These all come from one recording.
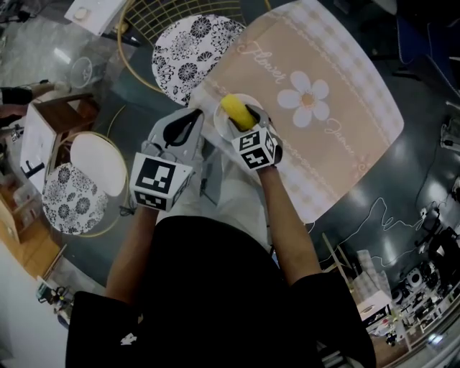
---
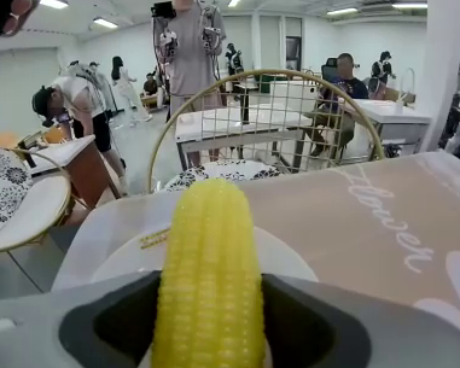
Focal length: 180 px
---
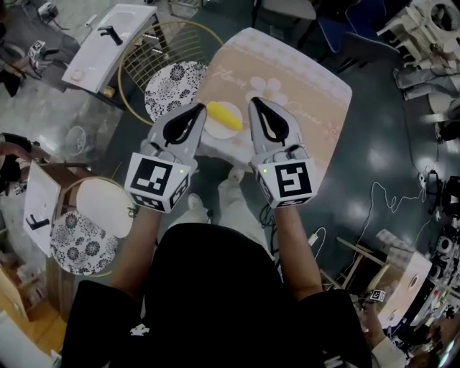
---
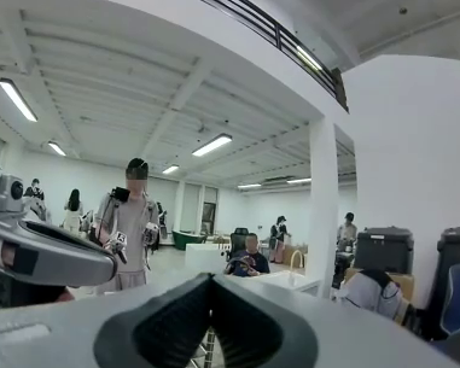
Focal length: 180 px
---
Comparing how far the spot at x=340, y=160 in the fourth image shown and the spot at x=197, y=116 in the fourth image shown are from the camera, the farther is the spot at x=340, y=160 in the fourth image shown.
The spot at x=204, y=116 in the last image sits 102.7 inches from the camera.
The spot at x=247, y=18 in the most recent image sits 65.9 inches from the camera.
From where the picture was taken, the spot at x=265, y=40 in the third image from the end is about 171.8 inches away.
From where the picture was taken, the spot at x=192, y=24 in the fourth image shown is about 41.6 inches away.
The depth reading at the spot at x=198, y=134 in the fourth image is 125.7 inches.
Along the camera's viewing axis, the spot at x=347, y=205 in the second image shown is 6.5 inches out.
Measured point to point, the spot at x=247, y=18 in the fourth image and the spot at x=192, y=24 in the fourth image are 42.5 inches apart.
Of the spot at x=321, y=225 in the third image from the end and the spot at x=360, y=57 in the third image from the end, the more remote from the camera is the spot at x=360, y=57 in the third image from the end.
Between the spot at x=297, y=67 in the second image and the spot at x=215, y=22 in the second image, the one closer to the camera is the spot at x=215, y=22 in the second image.
